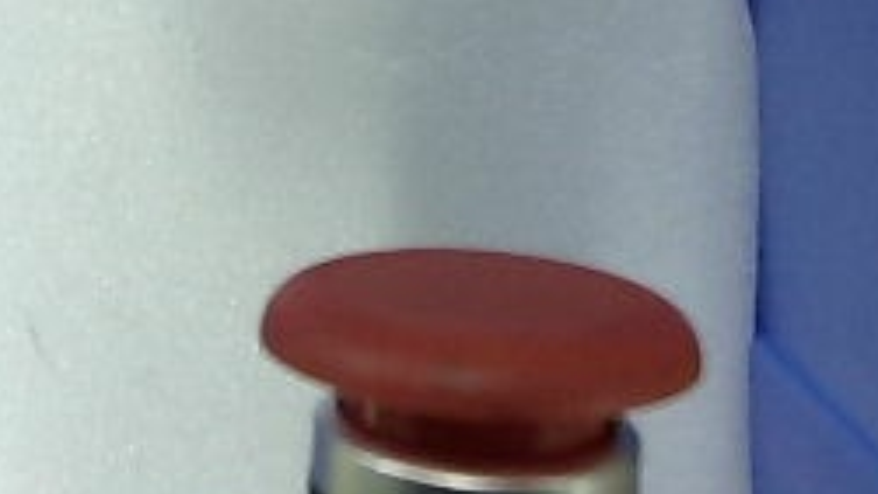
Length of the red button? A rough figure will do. 3 centimetres.
